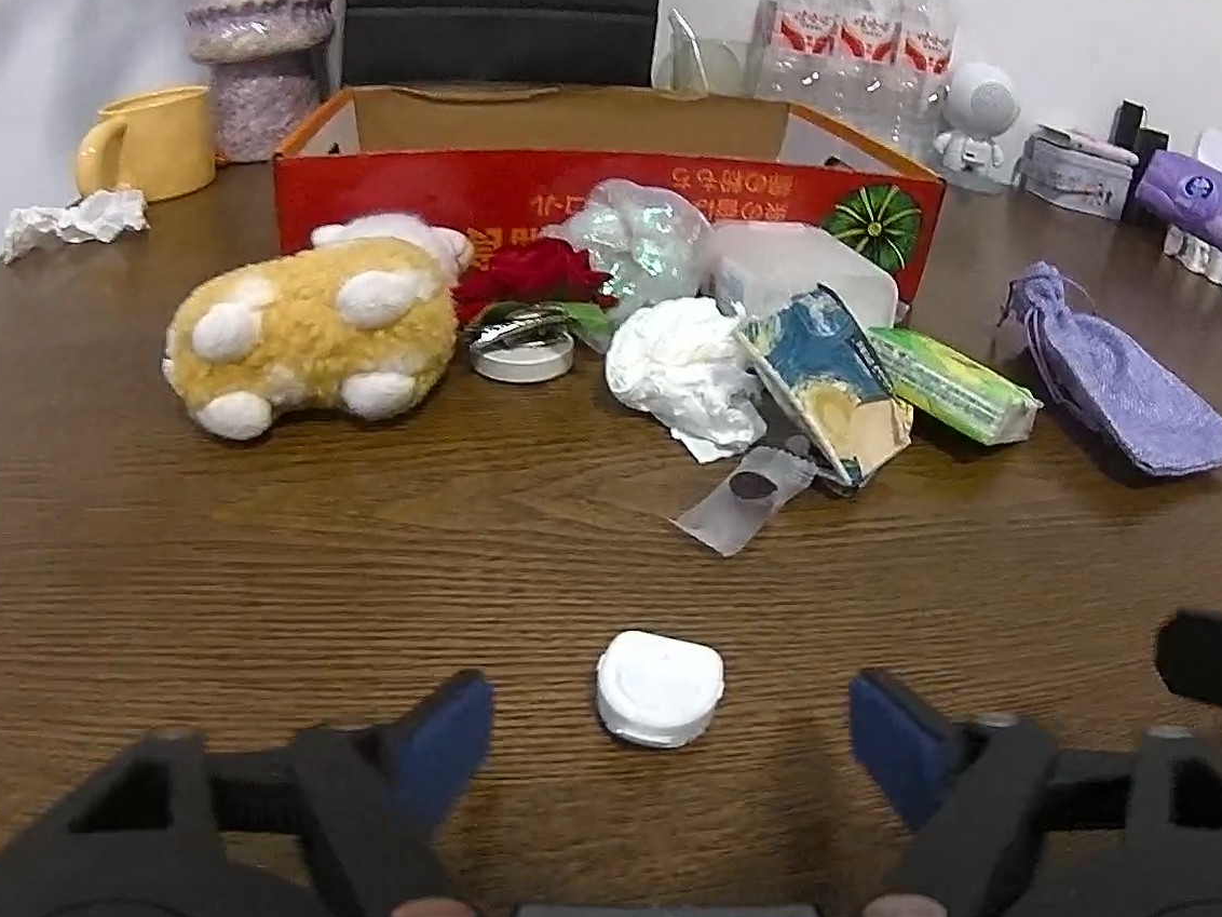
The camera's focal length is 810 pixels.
> Depth check: which is nearer the camera, the yellow mug or the wooden table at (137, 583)?
The wooden table
> Tell me the distance between the camera and the blue snack packet. Measure in centimetres. No need to be exact.
About 26 cm
> How much jaw opening does the small white case require, in centimetres? No need to be exact.
About 3 cm
> Now find how far the blue snack packet at (828, 383) is from the yellow plush toy at (310, 335). Measure in centimetres. No need to be exact.
About 17 cm
> Pick the nearer of the red cardboard box and the small white case.
The small white case
